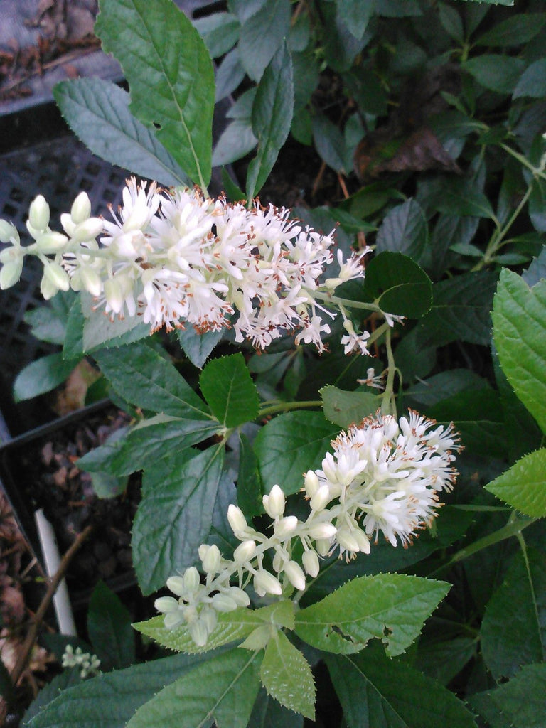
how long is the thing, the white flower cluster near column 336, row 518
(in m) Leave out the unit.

0.089

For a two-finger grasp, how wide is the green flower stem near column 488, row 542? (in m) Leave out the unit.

0.003

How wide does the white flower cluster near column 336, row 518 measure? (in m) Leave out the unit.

0.025

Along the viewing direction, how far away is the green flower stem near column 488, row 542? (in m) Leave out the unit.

0.231

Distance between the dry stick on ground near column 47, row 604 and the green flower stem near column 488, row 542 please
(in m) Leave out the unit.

0.193

